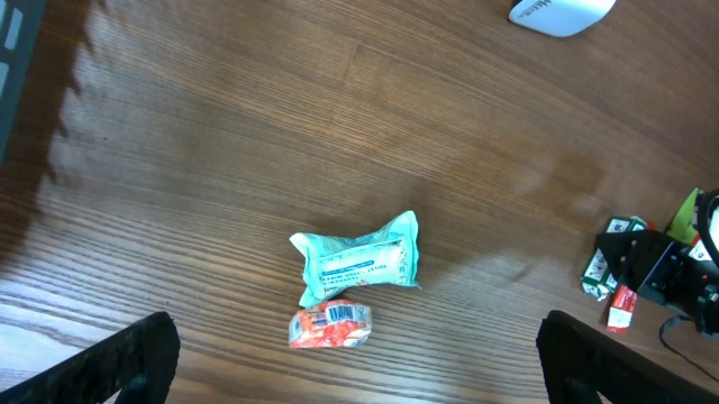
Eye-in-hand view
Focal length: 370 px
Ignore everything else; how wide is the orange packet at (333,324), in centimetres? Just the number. 4.0
